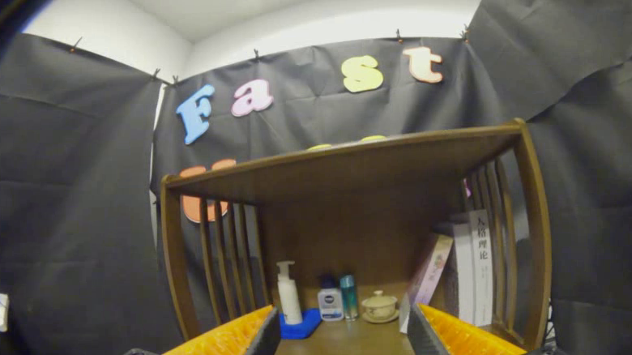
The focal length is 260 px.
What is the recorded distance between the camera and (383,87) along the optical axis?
3.648 feet

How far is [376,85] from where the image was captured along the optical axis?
1.120 metres

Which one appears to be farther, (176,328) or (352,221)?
(176,328)

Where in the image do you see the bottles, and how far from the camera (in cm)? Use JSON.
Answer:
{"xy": [330, 302], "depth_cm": 56.5}

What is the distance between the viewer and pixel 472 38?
102.3 cm

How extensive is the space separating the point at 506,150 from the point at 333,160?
0.270 meters

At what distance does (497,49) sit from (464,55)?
252mm

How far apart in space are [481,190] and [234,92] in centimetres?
127.1

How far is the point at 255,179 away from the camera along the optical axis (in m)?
0.407

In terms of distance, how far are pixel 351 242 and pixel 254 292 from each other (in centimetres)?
28.5

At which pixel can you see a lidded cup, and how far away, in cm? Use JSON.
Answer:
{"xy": [380, 306], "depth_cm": 48.9}

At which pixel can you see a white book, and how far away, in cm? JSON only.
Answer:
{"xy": [480, 266], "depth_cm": 37.4}

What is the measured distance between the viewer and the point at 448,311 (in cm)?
46.6

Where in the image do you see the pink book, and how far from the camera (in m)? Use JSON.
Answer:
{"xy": [429, 271], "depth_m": 0.417}

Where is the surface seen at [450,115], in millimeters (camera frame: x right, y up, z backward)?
(573, 327, -1000)

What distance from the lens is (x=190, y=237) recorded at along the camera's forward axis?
1.069 metres

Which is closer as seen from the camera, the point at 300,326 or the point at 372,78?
the point at 300,326

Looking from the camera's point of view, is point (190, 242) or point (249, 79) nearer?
point (190, 242)

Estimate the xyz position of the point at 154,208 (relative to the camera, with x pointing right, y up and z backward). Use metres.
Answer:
(-0.850, -0.155, -1.159)

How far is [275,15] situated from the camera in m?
1.949

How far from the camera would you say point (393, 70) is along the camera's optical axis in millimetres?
1132
